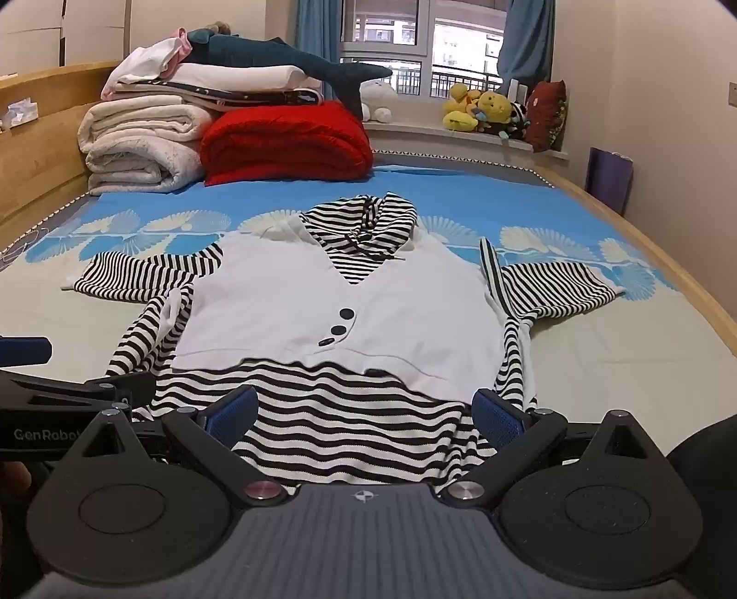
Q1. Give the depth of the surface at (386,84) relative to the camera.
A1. That's 54.3in.

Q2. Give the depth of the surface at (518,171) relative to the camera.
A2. That's 54.5in.

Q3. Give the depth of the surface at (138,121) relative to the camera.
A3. That's 35.8in.

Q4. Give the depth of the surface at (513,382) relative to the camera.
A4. That's 13.8in.

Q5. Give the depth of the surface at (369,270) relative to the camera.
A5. That's 22.7in.

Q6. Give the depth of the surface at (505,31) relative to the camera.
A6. That's 58.4in.

